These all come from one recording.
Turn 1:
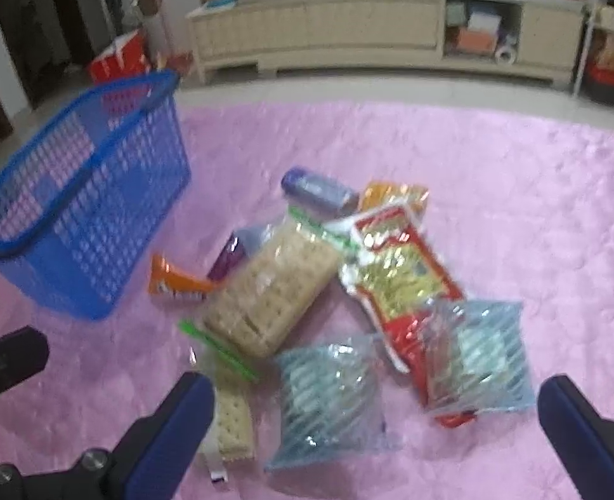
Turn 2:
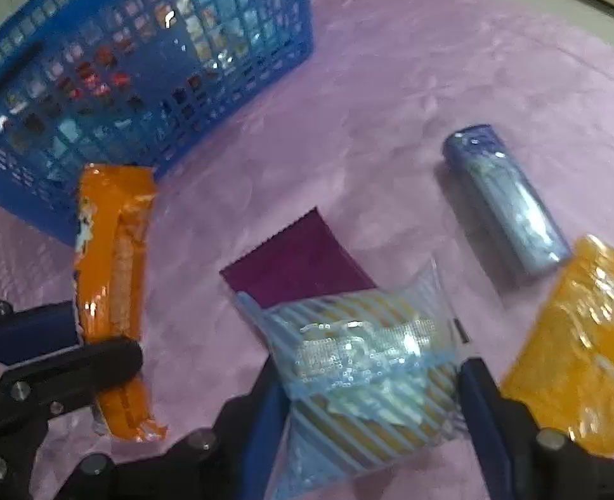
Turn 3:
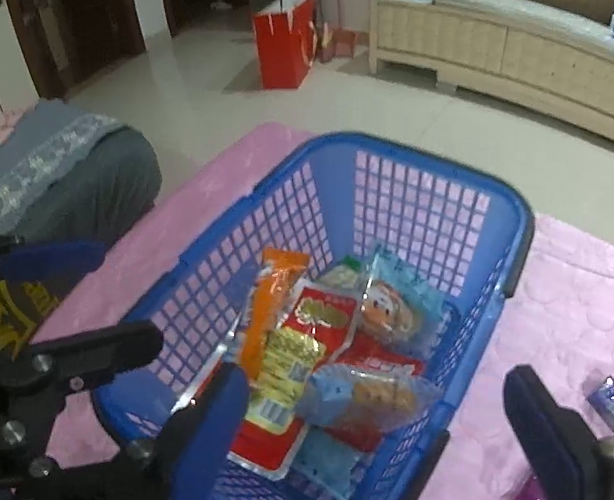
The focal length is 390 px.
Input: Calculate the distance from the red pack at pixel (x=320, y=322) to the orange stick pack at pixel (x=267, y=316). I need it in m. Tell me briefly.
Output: About 0.041 metres.
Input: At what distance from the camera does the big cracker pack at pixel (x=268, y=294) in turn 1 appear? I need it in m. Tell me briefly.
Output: Somewhere near 0.266 metres.
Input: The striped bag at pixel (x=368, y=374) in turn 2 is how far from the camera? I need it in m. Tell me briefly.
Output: Around 0.097 metres.
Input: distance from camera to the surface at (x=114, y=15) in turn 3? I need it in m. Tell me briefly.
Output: About 2.179 metres from the camera.
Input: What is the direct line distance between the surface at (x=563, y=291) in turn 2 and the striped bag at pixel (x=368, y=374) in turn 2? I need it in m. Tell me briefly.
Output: Straight line: 0.101 metres.
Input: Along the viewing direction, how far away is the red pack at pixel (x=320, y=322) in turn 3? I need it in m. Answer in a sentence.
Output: It's 0.261 metres away.
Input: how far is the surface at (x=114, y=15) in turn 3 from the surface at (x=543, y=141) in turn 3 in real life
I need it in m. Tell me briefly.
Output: Approximately 2.816 metres.
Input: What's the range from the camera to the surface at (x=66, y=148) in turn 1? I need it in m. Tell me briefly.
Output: Depth: 0.391 metres.
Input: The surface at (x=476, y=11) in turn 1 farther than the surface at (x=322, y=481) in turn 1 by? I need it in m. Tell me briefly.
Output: By about 0.999 metres.
